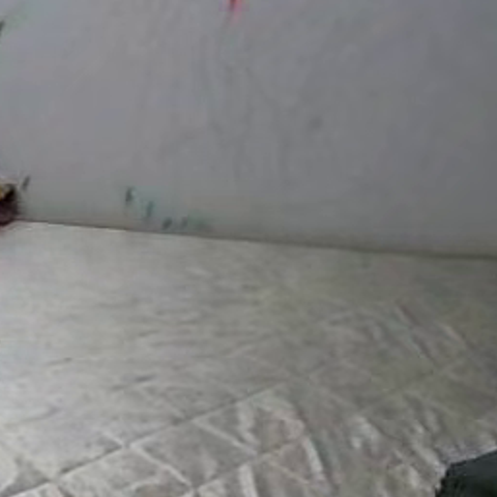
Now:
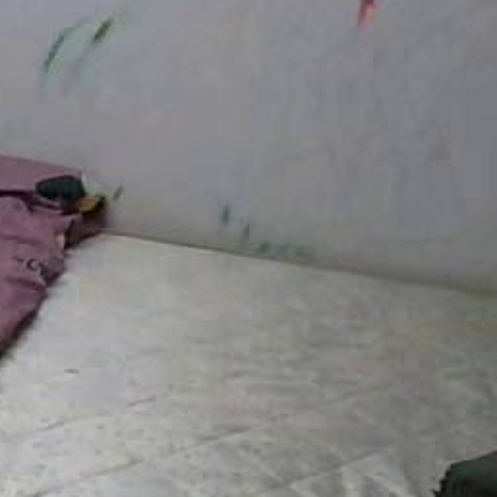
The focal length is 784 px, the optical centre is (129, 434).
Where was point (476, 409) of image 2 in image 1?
[356, 347]
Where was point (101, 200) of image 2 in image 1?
[11, 189]
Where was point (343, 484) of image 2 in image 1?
[237, 416]
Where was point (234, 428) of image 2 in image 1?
[142, 377]
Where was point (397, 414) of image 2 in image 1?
[286, 356]
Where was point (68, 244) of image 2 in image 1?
out of view
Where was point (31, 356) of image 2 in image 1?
out of view
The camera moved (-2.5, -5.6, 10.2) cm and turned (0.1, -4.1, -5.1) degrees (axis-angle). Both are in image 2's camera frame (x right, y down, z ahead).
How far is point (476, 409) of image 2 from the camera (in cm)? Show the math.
In image 1: (356, 347)
Lens distortion: small
Without the rotation = (356, 347) rotated by (-0.1, 4.1, 5.1) degrees = (425, 370)
Disparity in x = 425 - 476 = -51 px
Pixels from centre = 425 - 129 = 296 px
Depth = (focal length * move right - pixels from centre * move ahead) / disparity = (784 * (-2.5) - 296 * 10.2) / (-51) = (-1960 - 3019.2) / (-51) = -4979.2 / (-51) = 97.6 cm
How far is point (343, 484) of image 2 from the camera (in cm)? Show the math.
In image 1: (237, 416)
Lens distortion: small
Without the rotation = (237, 416) rotated by (-0.1, 4.1, 5.1) degrees = (296, 429)
Disparity in y = 429 - 484 = -55 px
Pixels from centre = 429 - 434 = -5 px
Depth = (focal length * move down - pixels from centre * move ahead) / disparity = (784 * (-5.6) - (-5) * 10.2) / (-55) = (-4390.4 - (-51)) / (-55) = -4339.4 / (-55) = 78.9 cm
